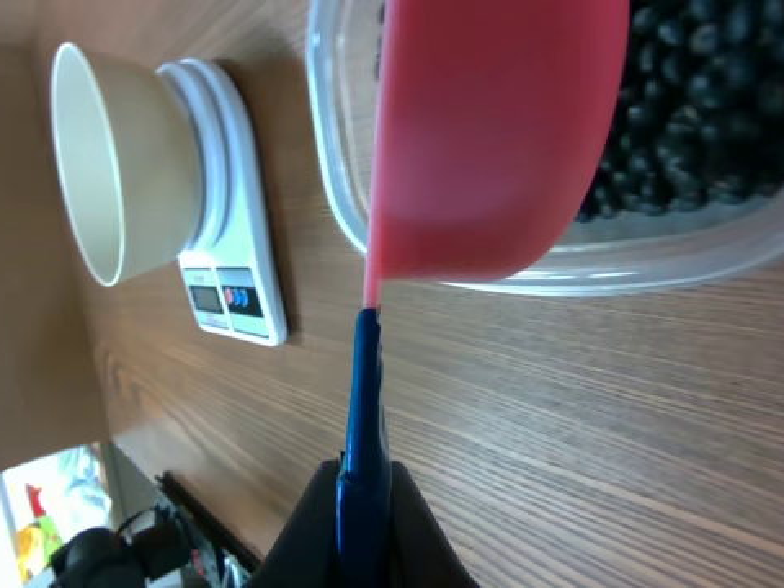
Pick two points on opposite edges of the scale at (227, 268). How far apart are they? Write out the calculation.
True span ~ 21.3 cm
Opposite edges: (192, 60), (240, 338)
Apparent span = sqrt((240 - 192)**2 + (338 - 60)**2) = 282 px
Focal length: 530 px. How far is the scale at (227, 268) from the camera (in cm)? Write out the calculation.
Depth = focal length * true span / apparent span = 530 * 21.3 / 282 = 40.0 cm
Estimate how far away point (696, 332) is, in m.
0.179
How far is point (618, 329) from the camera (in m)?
0.201
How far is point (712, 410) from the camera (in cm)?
18.0
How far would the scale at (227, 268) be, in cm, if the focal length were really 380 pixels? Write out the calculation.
Depth = focal length * true span / apparent span = 380 * 21.3 / 282 = 28.7 cm
